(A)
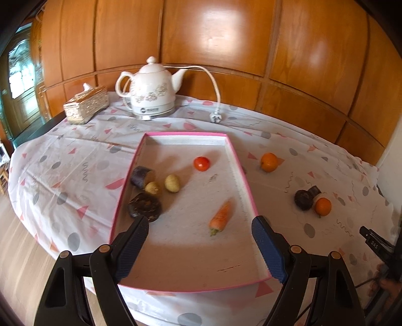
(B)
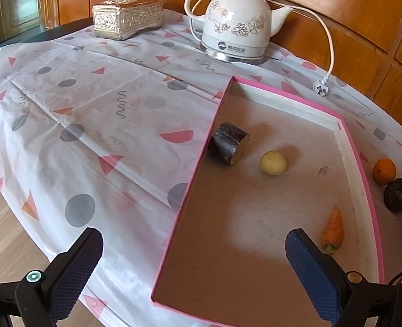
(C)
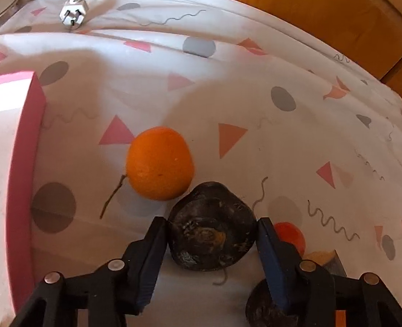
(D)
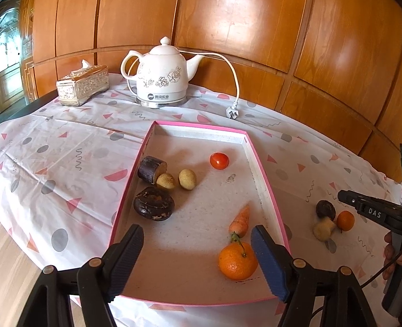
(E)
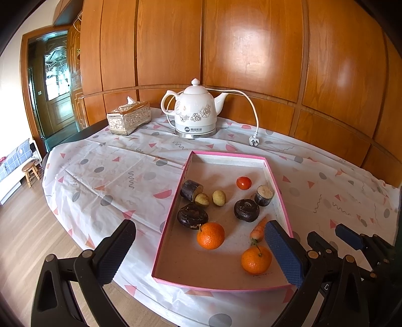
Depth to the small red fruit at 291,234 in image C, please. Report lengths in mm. Roughly 122 millimeters.
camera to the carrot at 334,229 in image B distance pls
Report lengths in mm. Estimated at 165 millimeters.
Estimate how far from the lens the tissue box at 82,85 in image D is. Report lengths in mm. It's roughly 426 millimeters from the lens.
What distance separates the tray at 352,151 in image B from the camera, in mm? The depth is 240 millimeters.
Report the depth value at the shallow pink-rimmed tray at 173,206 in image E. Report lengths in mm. It's about 247 millimeters away.
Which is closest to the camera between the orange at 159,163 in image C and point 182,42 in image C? The orange at 159,163 in image C.
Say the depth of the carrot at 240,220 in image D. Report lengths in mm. The camera is 196 millimeters from the carrot at 240,220 in image D.
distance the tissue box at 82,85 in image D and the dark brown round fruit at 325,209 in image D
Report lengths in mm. 699 millimeters
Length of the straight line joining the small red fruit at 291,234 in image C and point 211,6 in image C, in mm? About 290 millimeters.
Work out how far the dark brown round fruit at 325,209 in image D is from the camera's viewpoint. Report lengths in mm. Roughly 244 millimeters.
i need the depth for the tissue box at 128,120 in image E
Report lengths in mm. Around 536 millimeters.
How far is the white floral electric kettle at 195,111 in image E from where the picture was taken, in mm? Roughly 456 millimeters from the viewpoint.
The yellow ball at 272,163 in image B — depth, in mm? Somewhere near 210 millimeters.
